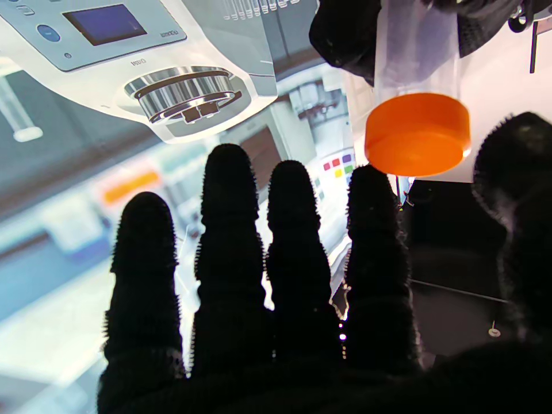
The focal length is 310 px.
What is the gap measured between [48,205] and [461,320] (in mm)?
3197

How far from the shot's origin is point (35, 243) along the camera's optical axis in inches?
19.90

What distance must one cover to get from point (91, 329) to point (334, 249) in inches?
40.52

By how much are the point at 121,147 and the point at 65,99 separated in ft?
0.36

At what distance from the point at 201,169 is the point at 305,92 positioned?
0.64 metres

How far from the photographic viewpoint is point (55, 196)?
523mm

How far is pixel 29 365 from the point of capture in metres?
0.50

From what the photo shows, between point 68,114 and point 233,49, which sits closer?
point 68,114

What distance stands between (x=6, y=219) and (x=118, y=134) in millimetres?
216

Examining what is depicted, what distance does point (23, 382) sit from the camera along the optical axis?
1.621 feet

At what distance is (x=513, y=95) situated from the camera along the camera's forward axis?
305.6 cm

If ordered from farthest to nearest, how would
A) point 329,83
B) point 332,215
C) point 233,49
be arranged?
point 332,215, point 329,83, point 233,49

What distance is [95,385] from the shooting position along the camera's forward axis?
1.849 ft

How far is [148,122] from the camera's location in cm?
64.3

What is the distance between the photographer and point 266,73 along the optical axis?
0.98 meters

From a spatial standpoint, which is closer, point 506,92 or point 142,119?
point 142,119

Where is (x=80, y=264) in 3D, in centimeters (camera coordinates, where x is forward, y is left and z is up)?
(55.0, 32.5, -9.6)

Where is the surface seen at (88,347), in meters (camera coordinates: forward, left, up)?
(0.556, 0.317, -0.239)

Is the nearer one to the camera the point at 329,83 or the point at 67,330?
the point at 67,330

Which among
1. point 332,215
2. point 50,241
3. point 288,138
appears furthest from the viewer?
point 332,215

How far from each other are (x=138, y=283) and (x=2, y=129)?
0.53m

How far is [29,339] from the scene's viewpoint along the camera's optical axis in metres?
0.50

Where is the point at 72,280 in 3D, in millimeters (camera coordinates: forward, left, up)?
(541, 334, -121)
